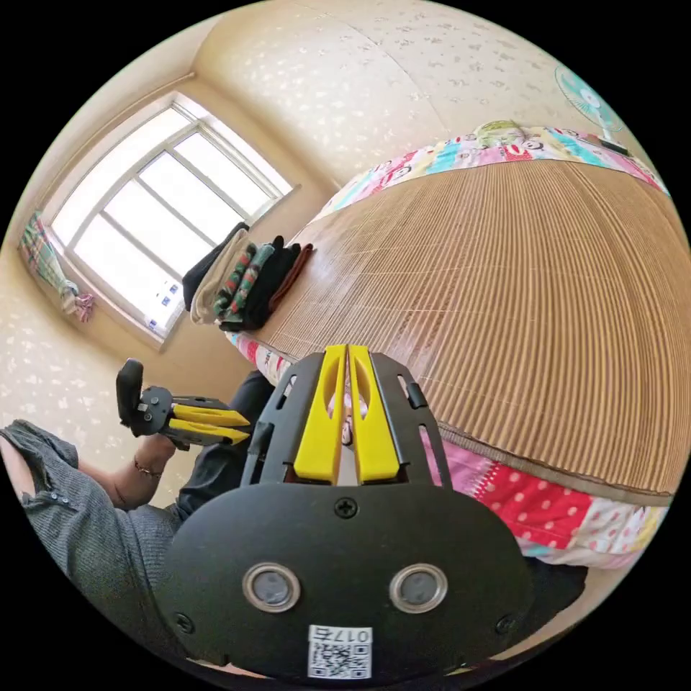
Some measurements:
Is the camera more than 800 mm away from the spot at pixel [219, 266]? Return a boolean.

false

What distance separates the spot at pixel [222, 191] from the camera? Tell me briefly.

The depth is 1251 mm.

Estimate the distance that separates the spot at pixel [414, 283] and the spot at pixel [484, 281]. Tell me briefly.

It's about 105 mm.

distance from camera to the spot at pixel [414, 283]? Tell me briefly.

Close to 281 mm.

